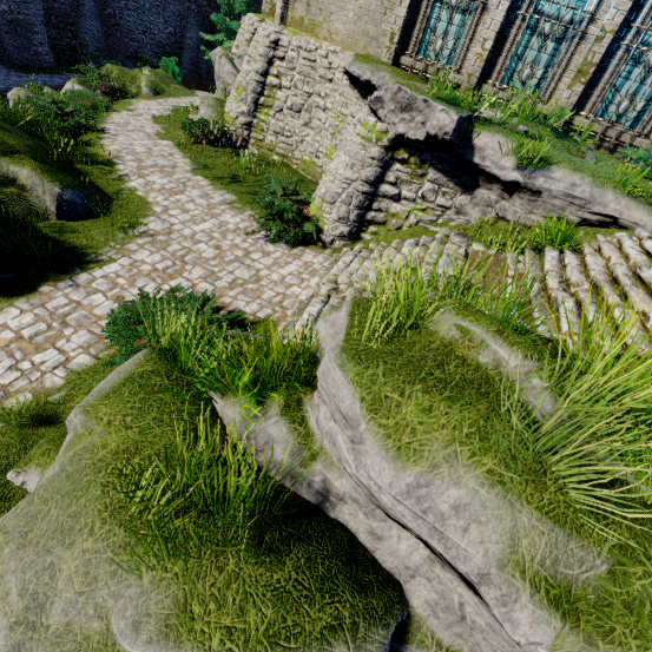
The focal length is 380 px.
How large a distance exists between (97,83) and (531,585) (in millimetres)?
26420

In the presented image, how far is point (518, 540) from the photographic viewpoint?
2.36 m

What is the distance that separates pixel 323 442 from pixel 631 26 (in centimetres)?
1401

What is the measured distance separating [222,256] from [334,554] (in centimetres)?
765

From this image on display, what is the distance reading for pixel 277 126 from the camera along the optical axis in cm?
1514

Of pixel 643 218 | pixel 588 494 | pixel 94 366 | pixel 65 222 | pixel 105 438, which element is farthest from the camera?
pixel 65 222

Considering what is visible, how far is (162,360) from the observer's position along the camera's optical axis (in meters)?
4.49

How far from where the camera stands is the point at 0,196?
8320 mm

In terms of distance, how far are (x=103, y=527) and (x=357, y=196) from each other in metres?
8.98

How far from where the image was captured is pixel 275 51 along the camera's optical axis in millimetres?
14126

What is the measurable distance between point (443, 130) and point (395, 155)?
1525 mm

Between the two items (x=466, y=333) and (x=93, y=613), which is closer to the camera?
(x=93, y=613)

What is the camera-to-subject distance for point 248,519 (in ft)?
10.2

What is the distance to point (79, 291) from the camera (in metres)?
7.58

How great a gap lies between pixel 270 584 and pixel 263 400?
4.80 ft

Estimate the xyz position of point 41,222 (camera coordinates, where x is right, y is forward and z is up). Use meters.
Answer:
(-6.45, 8.75, 2.39)

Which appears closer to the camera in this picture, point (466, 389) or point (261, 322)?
point (466, 389)

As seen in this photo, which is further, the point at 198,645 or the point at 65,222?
the point at 65,222

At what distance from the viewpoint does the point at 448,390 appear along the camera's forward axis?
9.49 feet

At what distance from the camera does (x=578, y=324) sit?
5.84m

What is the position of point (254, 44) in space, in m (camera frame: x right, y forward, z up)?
(-2.74, 14.21, 10.88)

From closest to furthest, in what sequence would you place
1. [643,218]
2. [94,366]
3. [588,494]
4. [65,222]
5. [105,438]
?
[588,494] → [105,438] → [94,366] → [643,218] → [65,222]

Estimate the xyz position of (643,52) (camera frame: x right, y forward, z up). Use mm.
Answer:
(8891, 9920, 7671)
